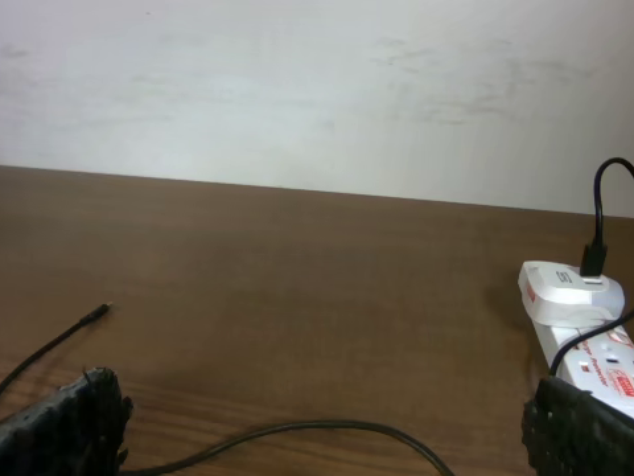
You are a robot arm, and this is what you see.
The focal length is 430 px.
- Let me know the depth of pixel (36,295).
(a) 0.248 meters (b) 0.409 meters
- b
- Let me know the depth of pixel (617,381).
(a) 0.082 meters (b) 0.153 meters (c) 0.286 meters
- c
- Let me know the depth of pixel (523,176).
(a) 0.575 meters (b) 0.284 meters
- a
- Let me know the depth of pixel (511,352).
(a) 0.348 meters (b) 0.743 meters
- a
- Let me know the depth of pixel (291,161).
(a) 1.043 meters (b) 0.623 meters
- b
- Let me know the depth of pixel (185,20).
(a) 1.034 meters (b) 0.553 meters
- b
